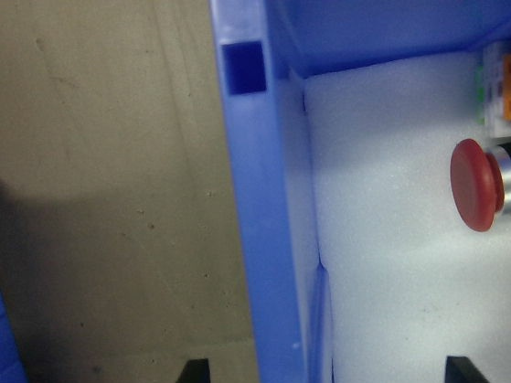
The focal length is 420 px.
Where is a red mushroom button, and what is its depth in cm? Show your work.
Location: (484, 186)
Opposite edges: (466, 139), (486, 231)
Size in the image = √((486 − 466)² + (231 − 139)²) = 94 px
Real size ≈ 3.7 cm
Distance from the camera = focal length × real size / size in the image = 420 × 3.7 / 94 = 16.5 cm
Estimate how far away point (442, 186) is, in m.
0.195
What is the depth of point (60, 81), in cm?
22.9
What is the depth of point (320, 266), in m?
0.198
